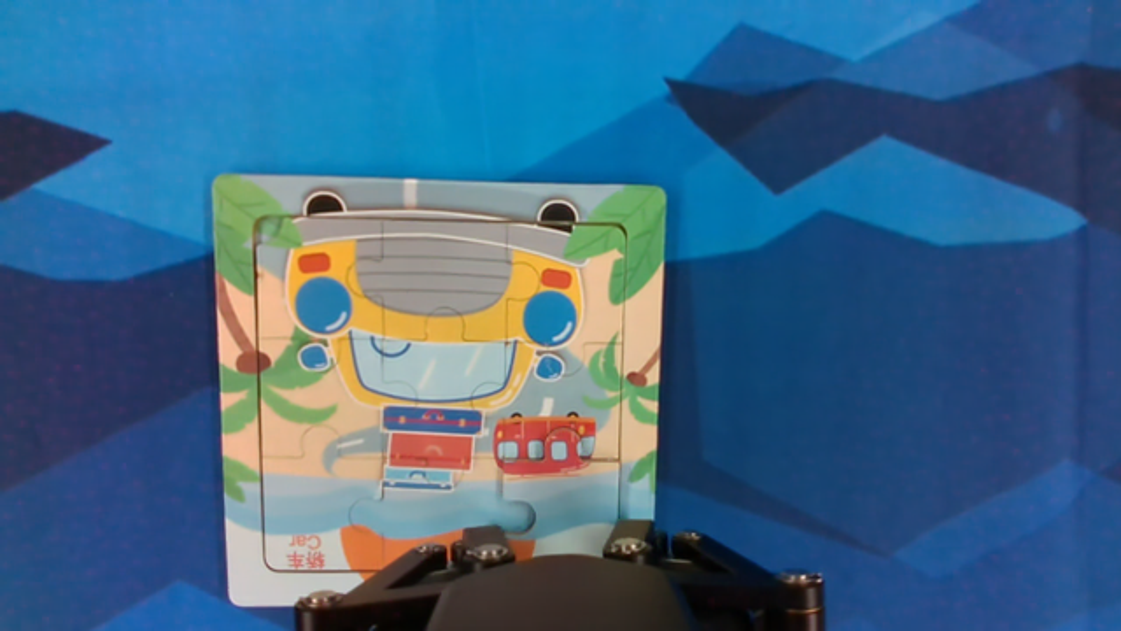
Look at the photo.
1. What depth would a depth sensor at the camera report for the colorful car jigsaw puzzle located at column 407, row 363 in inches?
Somewhere near 10.5 inches.
